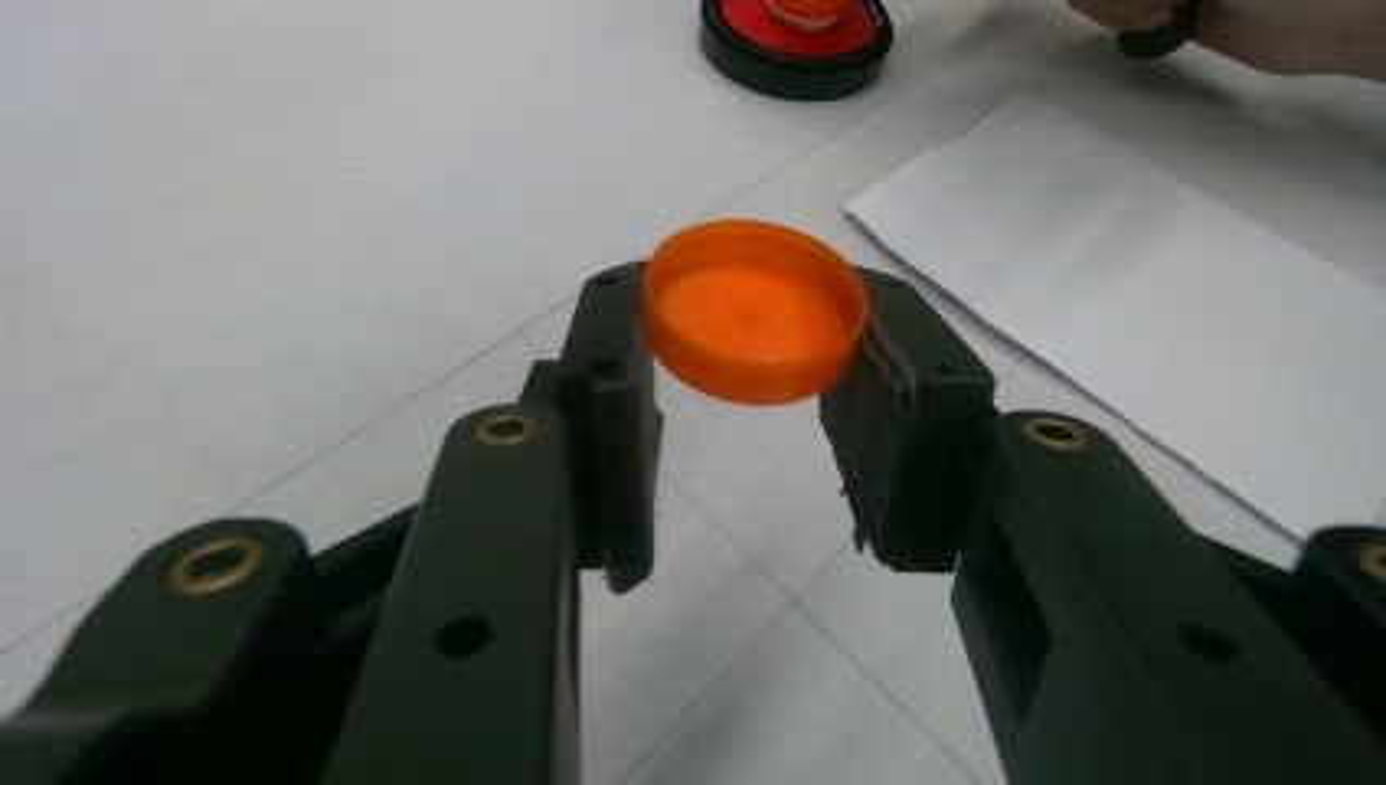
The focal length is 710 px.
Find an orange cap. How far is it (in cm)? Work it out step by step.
Location: (753, 309)
Edges: (648, 312), (867, 312)
Apparent size = 867 − 648 = 219 px
Physical size ≈ 3.2 cm
Distance from the camera = focal length × physical size ÷ apparent size = 710 × 3.2 ÷ 219 = 10.4 cm
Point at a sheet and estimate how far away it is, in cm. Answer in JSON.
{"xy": [1145, 296], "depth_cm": 20.6}
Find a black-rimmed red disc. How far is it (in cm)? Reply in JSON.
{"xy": [795, 34], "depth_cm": 24.3}
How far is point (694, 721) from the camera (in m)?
0.133
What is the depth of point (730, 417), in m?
0.171
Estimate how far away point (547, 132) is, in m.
0.223
